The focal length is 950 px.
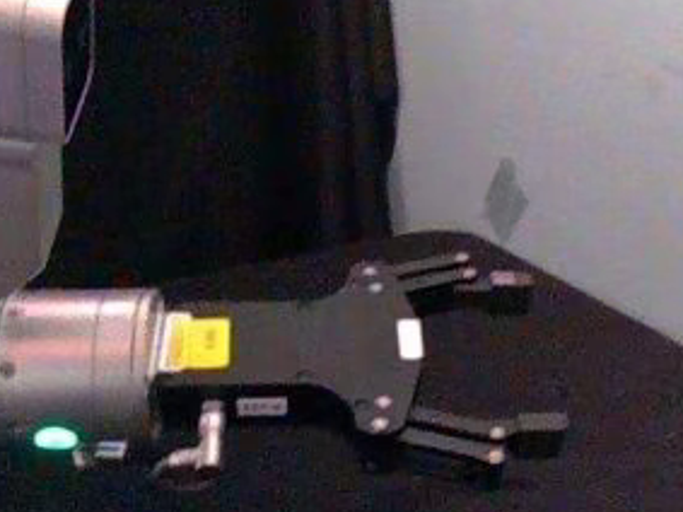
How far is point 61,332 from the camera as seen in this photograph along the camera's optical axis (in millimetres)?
345

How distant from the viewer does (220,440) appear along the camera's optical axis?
33.6 cm

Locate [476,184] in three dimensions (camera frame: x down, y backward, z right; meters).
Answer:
(-0.064, -0.856, 0.123)

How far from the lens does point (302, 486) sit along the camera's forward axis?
51.2 centimetres

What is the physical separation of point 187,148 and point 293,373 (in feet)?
2.161

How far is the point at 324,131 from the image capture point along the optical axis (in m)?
0.966

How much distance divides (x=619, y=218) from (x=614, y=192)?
0.065 ft

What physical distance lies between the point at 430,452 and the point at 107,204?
0.693 m

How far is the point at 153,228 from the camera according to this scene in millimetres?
987

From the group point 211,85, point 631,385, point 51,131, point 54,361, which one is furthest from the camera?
point 211,85

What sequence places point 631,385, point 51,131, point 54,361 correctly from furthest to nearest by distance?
point 631,385, point 54,361, point 51,131

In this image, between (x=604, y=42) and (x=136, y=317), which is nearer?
(x=136, y=317)

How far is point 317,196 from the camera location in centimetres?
99.6

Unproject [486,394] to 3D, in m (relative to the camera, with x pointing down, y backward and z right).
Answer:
(0.087, -0.589, 0.091)

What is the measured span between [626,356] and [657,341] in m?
0.031

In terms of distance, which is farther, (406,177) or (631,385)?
(406,177)

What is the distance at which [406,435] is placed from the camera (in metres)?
0.329

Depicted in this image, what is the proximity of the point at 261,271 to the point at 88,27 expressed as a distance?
54.4 cm

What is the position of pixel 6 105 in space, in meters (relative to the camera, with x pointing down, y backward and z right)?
(-0.039, -0.268, -0.087)

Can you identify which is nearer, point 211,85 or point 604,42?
point 604,42

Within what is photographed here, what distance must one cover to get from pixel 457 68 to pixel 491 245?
15.9cm

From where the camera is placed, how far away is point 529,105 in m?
0.751

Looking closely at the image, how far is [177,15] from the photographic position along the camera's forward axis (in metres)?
0.934
